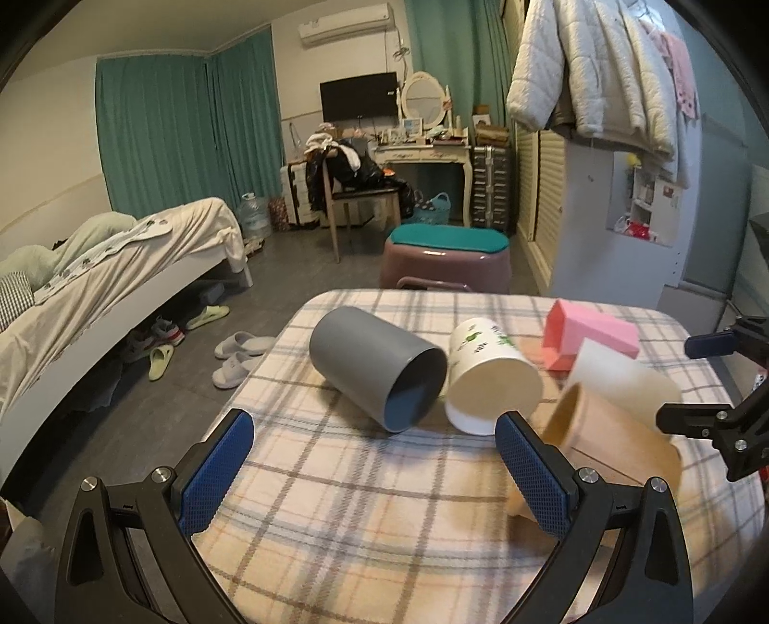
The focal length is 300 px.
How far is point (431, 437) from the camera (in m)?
0.213
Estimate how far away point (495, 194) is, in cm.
189.7
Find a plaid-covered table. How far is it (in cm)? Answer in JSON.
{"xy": [360, 518], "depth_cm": 16.4}
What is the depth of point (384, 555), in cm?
14.1
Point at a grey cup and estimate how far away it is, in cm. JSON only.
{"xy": [374, 367], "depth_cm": 19.8}
